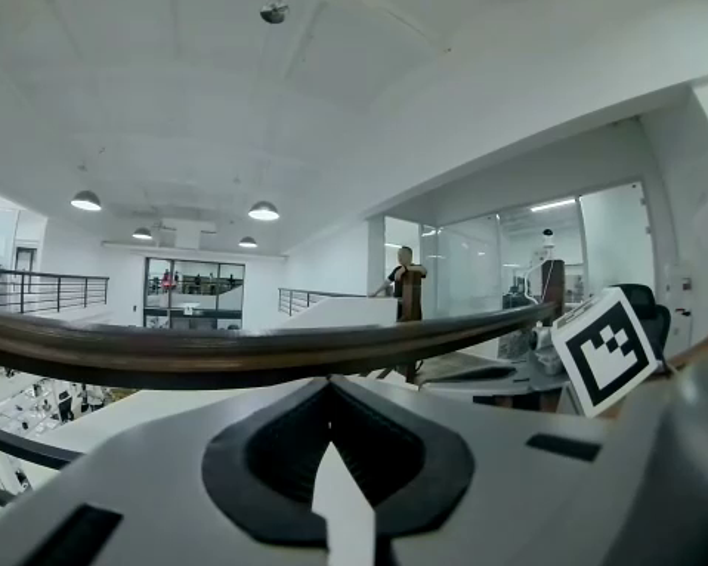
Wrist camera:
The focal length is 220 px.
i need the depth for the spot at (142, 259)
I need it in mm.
Around 4407 mm.
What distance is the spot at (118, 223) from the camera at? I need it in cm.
Around 390.4 cm.
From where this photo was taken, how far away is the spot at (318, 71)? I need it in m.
Around 2.002 m.
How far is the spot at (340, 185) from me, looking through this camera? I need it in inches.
Around 136.8 in.
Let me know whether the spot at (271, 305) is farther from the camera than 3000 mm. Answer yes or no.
Yes.
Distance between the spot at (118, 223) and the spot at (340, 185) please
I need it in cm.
Around 603.9 cm.
